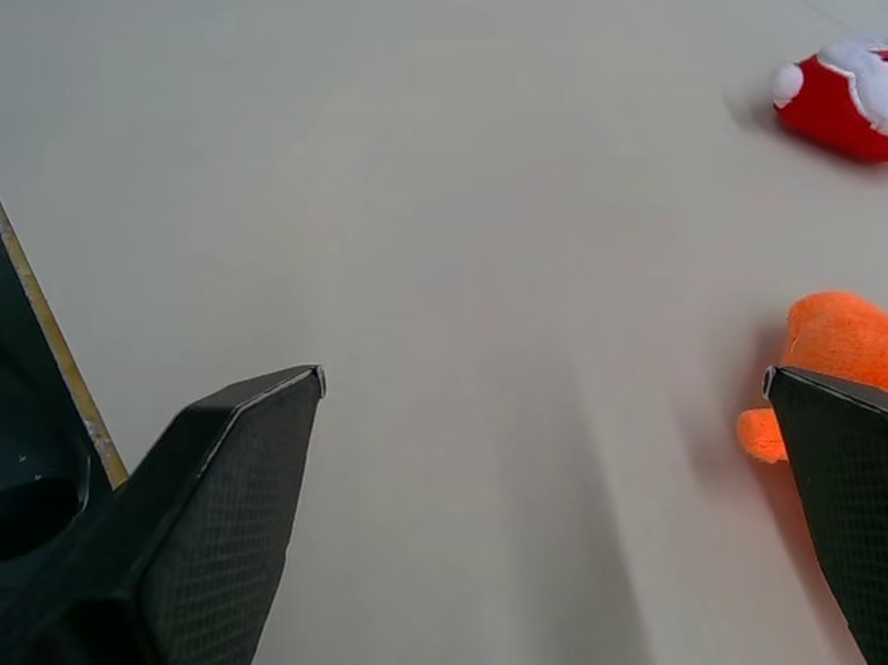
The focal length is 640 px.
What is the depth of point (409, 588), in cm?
13.2
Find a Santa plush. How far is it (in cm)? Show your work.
Location: (872, 97)
Endpoints: (870, 37), (870, 160)
Size in the image = 160 - 37 = 123 px
True size: about 4.8 cm
Distance = focal length * true size / size in the image = 640 * 4.8 / 123 = 25.0 cm
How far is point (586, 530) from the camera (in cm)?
14.8
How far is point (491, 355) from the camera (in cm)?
17.5
